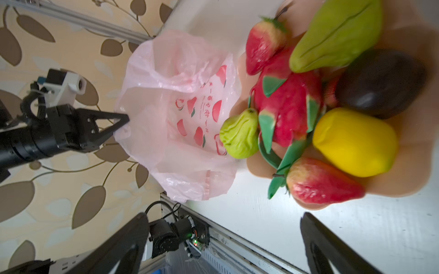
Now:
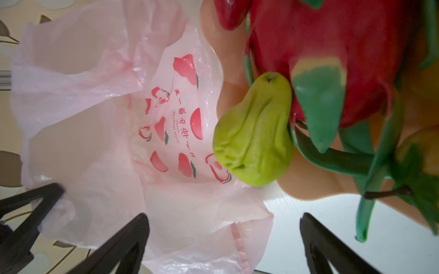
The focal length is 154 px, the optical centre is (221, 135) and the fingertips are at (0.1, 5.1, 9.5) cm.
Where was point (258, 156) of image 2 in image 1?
[237, 142]
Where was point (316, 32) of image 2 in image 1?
[271, 104]
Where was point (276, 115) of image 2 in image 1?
[248, 127]
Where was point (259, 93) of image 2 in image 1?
[245, 115]
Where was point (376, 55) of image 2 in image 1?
[291, 120]
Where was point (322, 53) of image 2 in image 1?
[270, 110]
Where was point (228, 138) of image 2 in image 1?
[228, 128]
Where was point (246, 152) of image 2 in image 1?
[233, 138]
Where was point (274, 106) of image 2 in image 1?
[248, 123]
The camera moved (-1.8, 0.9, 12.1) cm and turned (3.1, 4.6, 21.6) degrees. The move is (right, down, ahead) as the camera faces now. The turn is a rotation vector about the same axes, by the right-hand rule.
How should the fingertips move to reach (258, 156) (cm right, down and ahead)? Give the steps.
Same point in image 1: (237, 142)
Lens distortion: small
Corrected for the turn = (237, 142) rotated by (-3.1, -4.6, -21.6) degrees = (228, 146)
Parallax in x = 228 - 258 = -30 px
Pixels from centre = 228 - 221 = 7 px
Depth = (focal length * move right - pixels from centre * move ahead) / parallax = (154 * (-1.8) - 7 * 12.1) / (-30) = (-277.2 - 84.7) / (-30) = -361.9 / (-30) = 12.1 cm
Right of the camera = (x - centre x) * depth / focal length = (258 - 221) * 12.1 / 154 = 2.9 cm
Down from the camera = (y - centre y) * depth / focal length = (156 - 135) * 12.1 / 154 = 1.6 cm
Offset = (right, down, depth) - fingertips = (2.9, 1.6, 12.1) - (0.1, 5.1, 9.5) = (2.8, -3.5, 2.6) cm
If I closed now, would that point be between the fingertips? no
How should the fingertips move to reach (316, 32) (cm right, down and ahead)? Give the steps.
Same point in image 1: (271, 104)
Lens distortion: small
Corrected for the turn = (271, 104) rotated by (-3.1, -4.6, -21.6) degrees = (245, 99)
Parallax in x = 245 - 316 = -71 px
Pixels from centre = 245 - 221 = 24 px
Depth = (focal length * move right - pixels from centre * move ahead) / parallax = (154 * (-1.8) - 24 * 12.1) / (-71) = (-277.2 - 290.4) / (-71) = -567.6 / (-71) = 8.0 cm
Right of the camera: about 5.0 cm
Down from the camera: about -5.0 cm
Offset = (right, down, depth) - fingertips = (5.0, -5.0, 8.0) - (0.1, 5.1, 9.5) = (4.9, -10.1, -1.5) cm
If I closed now, would that point be between the fingertips? no
